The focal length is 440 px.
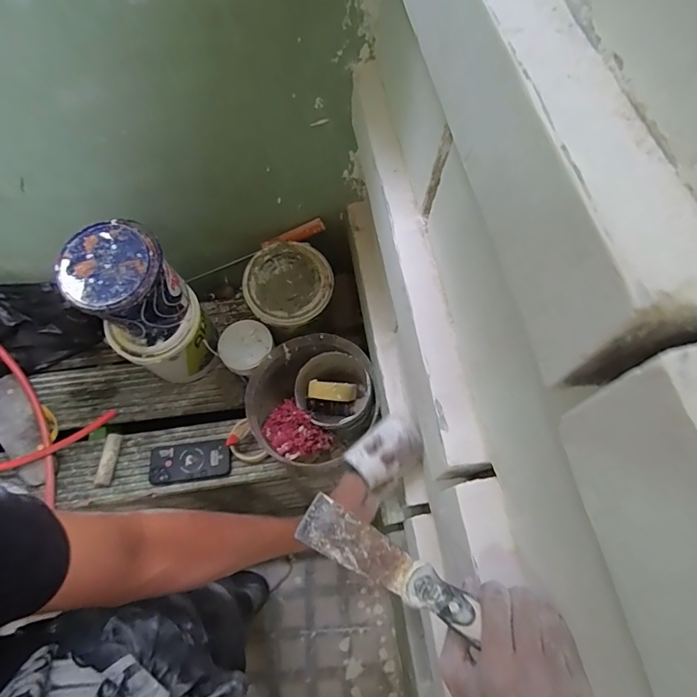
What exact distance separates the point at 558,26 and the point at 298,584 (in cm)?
138.6

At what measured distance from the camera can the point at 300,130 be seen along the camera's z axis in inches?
28.02

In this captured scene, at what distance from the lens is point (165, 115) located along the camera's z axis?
65.1 cm

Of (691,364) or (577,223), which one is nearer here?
(691,364)

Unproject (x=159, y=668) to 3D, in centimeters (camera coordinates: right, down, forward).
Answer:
(-17.2, 29.0, 39.9)

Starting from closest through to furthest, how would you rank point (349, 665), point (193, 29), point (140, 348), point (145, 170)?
point (193, 29)
point (145, 170)
point (140, 348)
point (349, 665)

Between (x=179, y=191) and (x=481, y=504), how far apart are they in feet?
2.329

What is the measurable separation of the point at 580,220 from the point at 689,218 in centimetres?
3.6

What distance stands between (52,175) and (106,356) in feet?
1.422

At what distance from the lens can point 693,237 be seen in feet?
0.517

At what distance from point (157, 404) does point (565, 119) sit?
3.171ft

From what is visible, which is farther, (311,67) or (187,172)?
(187,172)

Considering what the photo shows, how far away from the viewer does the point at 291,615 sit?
49.31 inches

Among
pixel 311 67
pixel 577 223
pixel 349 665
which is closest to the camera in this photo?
pixel 577 223

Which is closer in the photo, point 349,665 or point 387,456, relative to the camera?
point 387,456

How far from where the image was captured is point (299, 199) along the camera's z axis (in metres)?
0.847

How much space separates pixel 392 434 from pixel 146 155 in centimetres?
58.5

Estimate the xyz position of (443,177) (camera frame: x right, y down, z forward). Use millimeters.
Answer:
(96, -172, 442)

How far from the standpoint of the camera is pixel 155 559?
416mm

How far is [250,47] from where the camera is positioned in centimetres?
58.7

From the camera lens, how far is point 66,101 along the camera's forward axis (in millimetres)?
606

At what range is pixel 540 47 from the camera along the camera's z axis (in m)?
0.207

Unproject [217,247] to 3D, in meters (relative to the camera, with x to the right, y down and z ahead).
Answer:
(-0.273, -0.211, 0.915)
